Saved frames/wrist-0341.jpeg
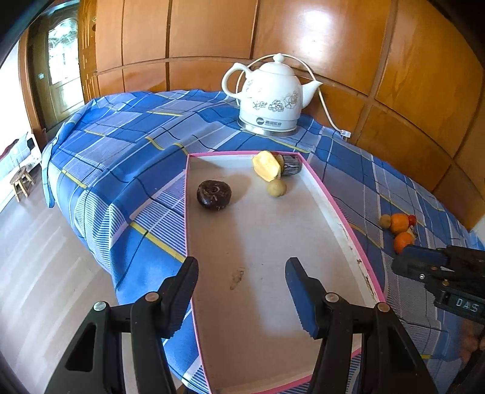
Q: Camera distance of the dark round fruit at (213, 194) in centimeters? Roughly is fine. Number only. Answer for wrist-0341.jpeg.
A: 22
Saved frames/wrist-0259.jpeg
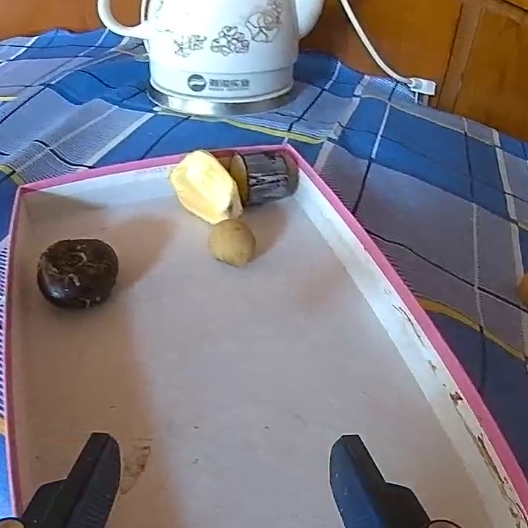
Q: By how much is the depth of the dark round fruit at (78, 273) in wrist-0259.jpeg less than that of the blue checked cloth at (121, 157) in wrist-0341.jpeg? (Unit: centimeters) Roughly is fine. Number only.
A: 6
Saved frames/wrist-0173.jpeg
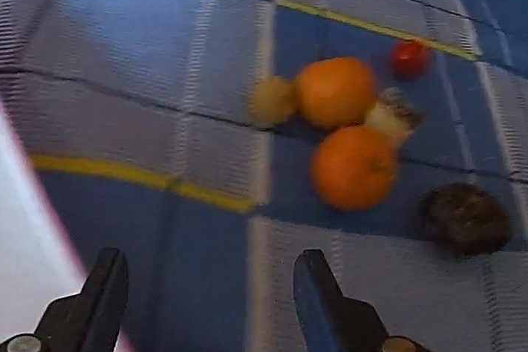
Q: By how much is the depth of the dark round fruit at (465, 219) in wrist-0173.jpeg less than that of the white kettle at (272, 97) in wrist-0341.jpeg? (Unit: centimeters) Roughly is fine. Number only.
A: 14
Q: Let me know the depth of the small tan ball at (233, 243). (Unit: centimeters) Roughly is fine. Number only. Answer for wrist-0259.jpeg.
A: 24
